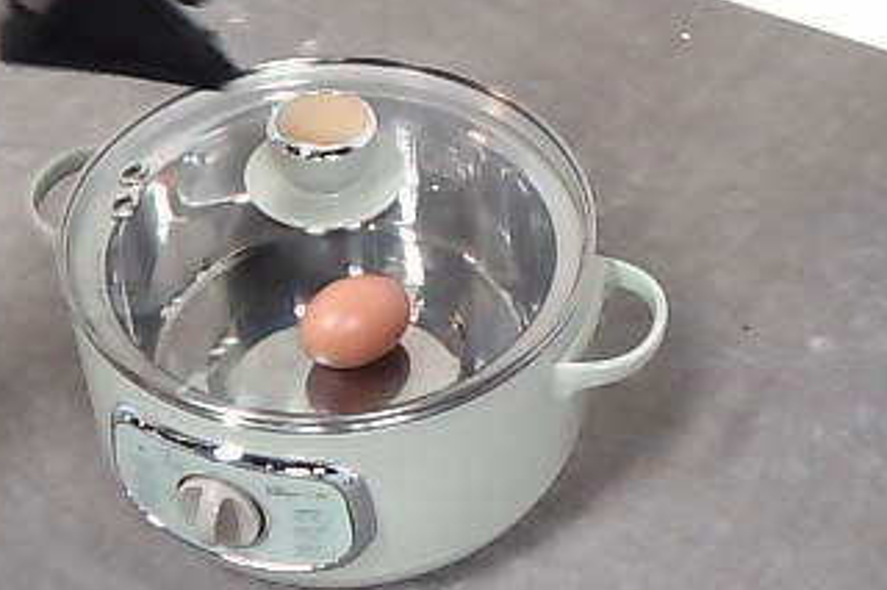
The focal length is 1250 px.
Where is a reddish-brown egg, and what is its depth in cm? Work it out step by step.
Position in the image: (353, 319)
Edges: (300, 322), (408, 322)
Span in the image = 408 − 300 = 108 px
Physical span ≈ 5.2 cm
Distance = focal length × physical span ÷ span in the image = 1250 × 5.2 ÷ 108 = 60.2 cm
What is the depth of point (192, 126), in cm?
59.7
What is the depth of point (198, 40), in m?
0.517
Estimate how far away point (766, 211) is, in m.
0.744
